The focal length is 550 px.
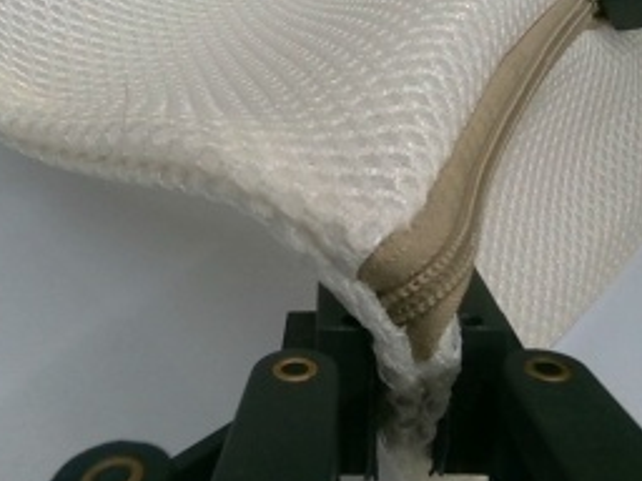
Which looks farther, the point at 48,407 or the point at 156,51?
the point at 156,51

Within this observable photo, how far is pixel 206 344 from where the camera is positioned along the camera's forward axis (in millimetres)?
126

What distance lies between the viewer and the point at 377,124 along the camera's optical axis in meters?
0.084

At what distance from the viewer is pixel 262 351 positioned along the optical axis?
0.125 metres

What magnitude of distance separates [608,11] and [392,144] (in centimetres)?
10.8

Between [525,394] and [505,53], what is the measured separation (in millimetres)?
80

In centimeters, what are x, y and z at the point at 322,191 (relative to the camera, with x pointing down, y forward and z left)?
(-0.7, 7.4, 0.0)

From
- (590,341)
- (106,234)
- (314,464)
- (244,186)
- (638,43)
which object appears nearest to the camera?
(314,464)

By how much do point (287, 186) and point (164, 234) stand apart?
6.2cm

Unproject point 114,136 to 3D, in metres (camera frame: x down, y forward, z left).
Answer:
(-0.016, 0.087, 0.032)

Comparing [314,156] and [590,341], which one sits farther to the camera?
[590,341]

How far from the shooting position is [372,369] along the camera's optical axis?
0.078 m

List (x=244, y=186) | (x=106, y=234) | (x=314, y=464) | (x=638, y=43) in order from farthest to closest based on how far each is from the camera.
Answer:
(x=638, y=43), (x=106, y=234), (x=244, y=186), (x=314, y=464)

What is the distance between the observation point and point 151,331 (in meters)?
0.124

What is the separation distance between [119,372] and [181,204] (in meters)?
0.042

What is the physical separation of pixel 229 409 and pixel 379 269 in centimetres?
6.6

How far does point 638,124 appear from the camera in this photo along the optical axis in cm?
17.8

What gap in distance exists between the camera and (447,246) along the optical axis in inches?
2.99

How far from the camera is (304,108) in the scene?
8.8 centimetres

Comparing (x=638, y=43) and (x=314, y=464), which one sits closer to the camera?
(x=314, y=464)

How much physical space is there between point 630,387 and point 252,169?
0.132 meters

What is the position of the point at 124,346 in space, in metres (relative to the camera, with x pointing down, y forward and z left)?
(0.024, 0.121, 0.044)

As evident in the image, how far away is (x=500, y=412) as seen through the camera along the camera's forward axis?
6.8cm
